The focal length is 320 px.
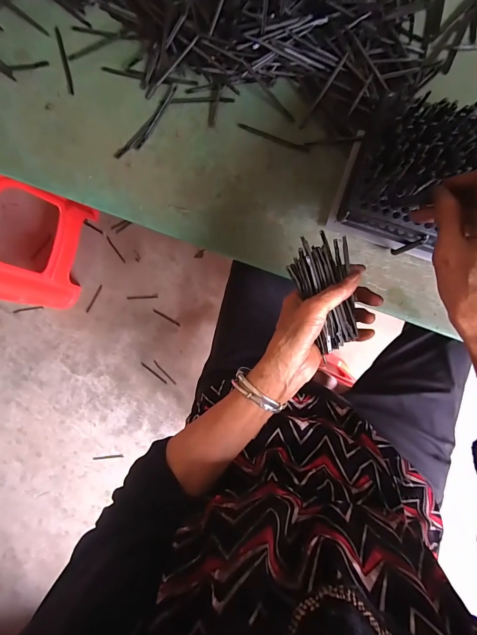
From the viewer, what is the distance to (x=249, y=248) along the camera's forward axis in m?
0.450

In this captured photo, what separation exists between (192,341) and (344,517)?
0.839m

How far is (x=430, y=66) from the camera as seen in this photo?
1.435ft

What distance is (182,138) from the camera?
454 millimetres

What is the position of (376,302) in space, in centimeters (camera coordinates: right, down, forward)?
(14.4, -1.6, 33.1)

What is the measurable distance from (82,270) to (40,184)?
2.114ft

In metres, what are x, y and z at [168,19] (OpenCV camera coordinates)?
(-0.095, -0.405, 0.431)

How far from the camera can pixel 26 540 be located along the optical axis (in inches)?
40.92

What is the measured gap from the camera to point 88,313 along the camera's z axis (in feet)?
3.423

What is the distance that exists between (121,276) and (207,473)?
2.836 feet

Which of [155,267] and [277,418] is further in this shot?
[155,267]

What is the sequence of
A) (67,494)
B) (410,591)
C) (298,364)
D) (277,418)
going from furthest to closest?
1. (67,494)
2. (277,418)
3. (298,364)
4. (410,591)

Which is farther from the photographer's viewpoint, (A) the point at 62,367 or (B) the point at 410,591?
(A) the point at 62,367

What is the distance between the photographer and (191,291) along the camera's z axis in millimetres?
1049

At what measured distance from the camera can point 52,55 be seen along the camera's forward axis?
0.451m

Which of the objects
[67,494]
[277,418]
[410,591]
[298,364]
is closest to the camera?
[410,591]

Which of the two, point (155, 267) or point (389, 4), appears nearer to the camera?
point (389, 4)

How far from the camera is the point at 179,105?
452 millimetres

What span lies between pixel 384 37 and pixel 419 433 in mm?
563

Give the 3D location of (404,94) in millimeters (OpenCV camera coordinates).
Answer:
(174, -235, 334)

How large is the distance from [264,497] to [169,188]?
15.83 inches

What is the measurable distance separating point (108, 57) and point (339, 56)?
0.322 meters

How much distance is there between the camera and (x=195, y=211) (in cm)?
44.9
